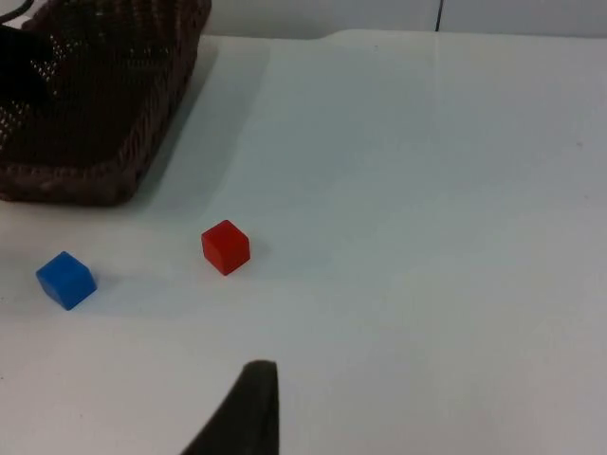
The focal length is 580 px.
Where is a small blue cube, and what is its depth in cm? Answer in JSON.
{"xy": [66, 279], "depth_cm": 45.8}
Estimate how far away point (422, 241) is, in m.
0.515
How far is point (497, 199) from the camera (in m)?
0.548
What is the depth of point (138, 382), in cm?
42.9
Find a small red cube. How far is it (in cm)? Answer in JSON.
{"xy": [225, 246], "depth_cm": 47.6}
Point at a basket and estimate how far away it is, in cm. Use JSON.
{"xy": [95, 114], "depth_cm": 63.4}
